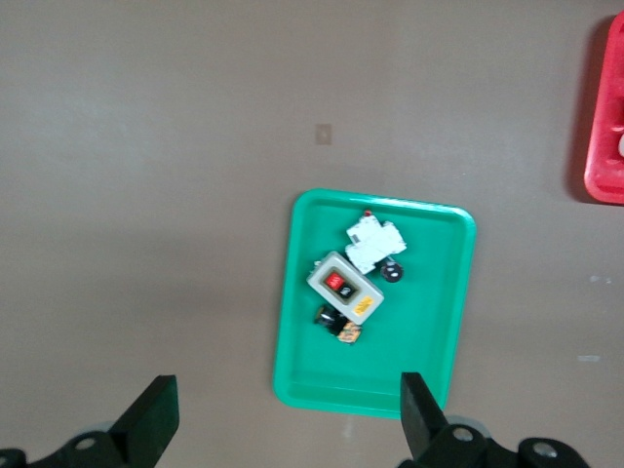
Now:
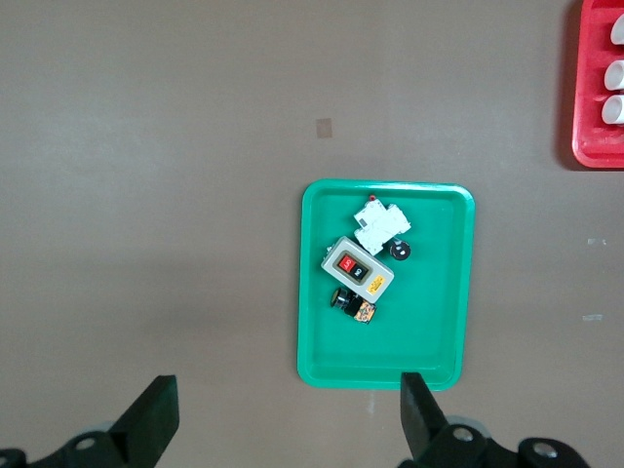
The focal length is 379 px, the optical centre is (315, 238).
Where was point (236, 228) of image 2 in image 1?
[221, 232]
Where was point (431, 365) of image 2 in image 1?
hidden
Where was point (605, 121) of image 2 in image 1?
[621, 153]
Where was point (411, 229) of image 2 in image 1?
[406, 250]
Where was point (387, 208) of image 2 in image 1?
[382, 225]
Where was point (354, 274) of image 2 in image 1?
[341, 293]
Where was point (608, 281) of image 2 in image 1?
[609, 322]
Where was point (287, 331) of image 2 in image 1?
[266, 344]
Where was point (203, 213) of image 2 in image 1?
[187, 212]
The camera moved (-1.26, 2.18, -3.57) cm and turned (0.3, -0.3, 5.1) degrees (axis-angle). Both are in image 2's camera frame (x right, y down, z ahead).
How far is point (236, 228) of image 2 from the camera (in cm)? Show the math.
Same point in image 1: (221, 232)
Lens distortion: small
Corrected for the turn = (221, 232) rotated by (-0.3, 0.3, -5.1) degrees = (223, 242)
Shift in y = 242 - 228 = 14 px
Pixels from centre = 242 - 238 = 4 px
Depth = (focal length × move down - pixels from centre × move ahead) / shift = (379 × 2.18 - 4 × (-3.57)) / 14 = (826.22 - (-14.28)) / 14 = 840.5 / 14 = 60.0 cm
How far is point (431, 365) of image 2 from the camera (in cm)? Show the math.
Same point in image 1: hidden, so can't triangulate
Depth ≈ 62.5 cm
